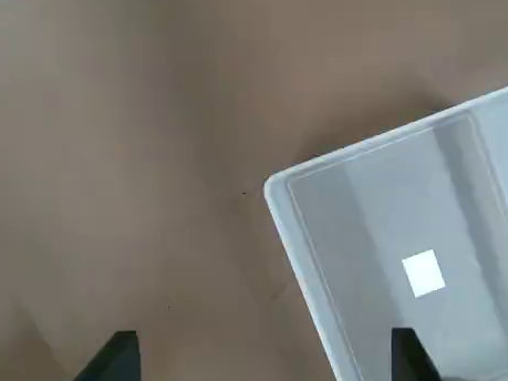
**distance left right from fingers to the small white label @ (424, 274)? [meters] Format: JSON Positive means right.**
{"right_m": 0.152}

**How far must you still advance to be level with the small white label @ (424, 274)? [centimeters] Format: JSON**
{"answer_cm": 30.8}

